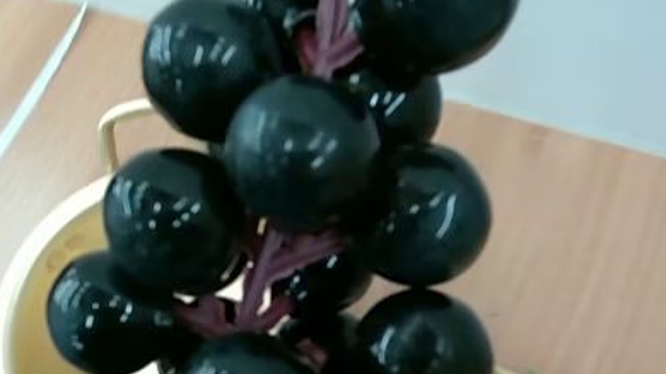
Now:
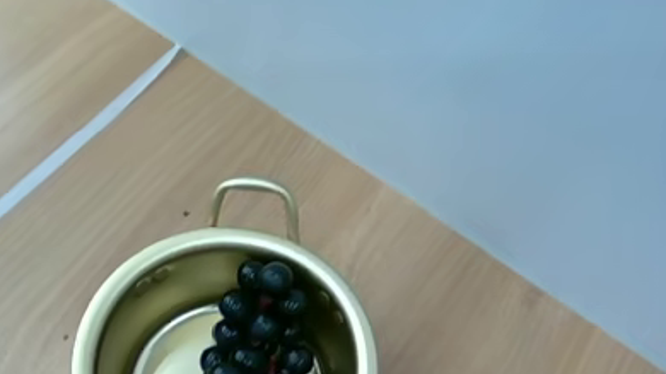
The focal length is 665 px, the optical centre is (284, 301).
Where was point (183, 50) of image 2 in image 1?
[90, 8]
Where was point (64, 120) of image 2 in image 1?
out of view
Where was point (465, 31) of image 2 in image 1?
out of view
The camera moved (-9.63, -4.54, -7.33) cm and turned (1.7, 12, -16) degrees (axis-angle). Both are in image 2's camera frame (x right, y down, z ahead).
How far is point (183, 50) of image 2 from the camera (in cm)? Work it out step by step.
Same point in image 1: (90, 8)
Lens distortion: small
Without the rotation = (90, 8) rotated by (-1.7, -12, 16) degrees = (28, -54)
Shift in x = 28 - 183 = -155 px
Pixels from centre = 28 - 284 = -256 px
Depth = (focal length * move right - pixels from centre * move ahead) / shift = (665 * (-9.63) - (-256) * (-7.33)) / (-155) = (-6403.95 - 1876.48) / (-155) = -8280.43 / (-155) = 53.4 cm
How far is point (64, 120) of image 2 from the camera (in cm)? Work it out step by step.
Same point in image 1: out of view, so can't triangulate
Estimated depth: about 50.3 cm
